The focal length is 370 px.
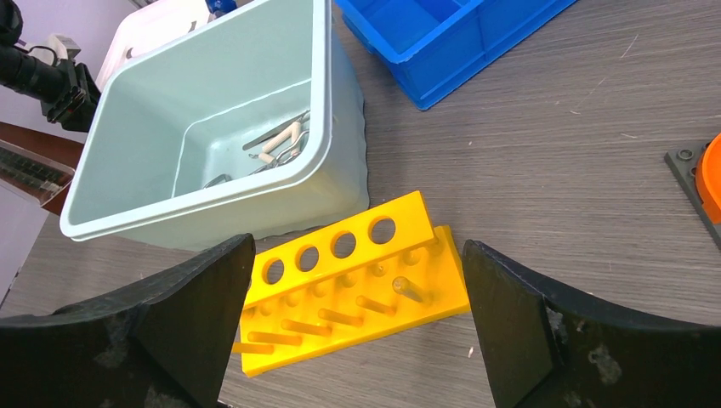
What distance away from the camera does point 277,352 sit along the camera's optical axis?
35.0 cm

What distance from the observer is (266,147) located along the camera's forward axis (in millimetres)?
465

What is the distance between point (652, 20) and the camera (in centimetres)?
33.6

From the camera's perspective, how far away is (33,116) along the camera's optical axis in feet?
2.283

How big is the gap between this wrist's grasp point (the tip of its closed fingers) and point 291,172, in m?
0.116

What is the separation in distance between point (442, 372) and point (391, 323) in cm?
5.6

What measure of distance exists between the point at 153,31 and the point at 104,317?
2.830 feet

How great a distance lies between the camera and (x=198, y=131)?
504 millimetres

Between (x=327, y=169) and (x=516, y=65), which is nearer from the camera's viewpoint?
(x=327, y=169)

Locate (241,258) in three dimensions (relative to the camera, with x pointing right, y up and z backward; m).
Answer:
(-0.046, -0.020, -0.139)

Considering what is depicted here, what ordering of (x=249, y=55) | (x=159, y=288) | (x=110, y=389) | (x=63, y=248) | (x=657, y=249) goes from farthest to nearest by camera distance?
1. (x=63, y=248)
2. (x=249, y=55)
3. (x=657, y=249)
4. (x=159, y=288)
5. (x=110, y=389)

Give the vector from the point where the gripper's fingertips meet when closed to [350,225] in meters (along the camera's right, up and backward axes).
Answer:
(-0.006, 0.001, -0.129)

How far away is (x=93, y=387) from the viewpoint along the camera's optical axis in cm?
6.4

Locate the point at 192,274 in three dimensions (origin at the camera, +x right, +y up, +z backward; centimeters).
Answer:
(-4.7, -1.9, -10.1)

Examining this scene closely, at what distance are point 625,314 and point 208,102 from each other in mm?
486

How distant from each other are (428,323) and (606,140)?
22.0 cm

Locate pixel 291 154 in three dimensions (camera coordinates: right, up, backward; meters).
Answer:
(-0.086, 0.061, -0.440)

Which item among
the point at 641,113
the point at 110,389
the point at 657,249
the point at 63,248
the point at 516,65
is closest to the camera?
the point at 110,389

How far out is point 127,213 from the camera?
30.9 centimetres

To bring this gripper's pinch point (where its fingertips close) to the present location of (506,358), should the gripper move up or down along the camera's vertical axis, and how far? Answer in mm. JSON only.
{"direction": "down", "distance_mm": 27}

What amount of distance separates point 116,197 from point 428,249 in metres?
0.334

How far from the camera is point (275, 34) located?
0.379 meters

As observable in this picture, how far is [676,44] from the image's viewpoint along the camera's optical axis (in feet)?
1.051

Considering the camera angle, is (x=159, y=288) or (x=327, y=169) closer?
(x=159, y=288)

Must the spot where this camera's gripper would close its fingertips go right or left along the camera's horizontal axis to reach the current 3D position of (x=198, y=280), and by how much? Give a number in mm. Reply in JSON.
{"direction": "left", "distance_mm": 43}

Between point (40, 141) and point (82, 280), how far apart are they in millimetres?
209

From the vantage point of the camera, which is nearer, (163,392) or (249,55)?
(163,392)
